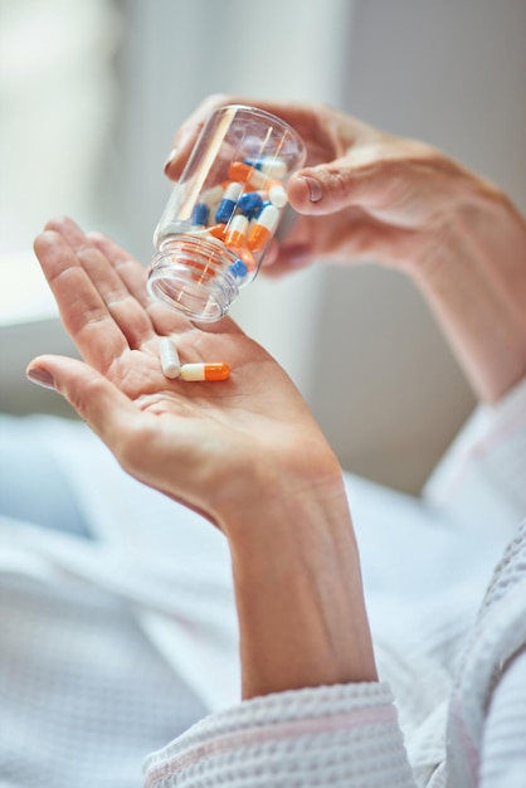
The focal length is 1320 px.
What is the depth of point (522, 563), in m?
0.44
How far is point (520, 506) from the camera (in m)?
0.64
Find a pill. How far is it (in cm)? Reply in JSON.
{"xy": [205, 371], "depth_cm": 48.6}
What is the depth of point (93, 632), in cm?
54.8
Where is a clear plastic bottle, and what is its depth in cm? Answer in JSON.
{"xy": [223, 210], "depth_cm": 51.9}
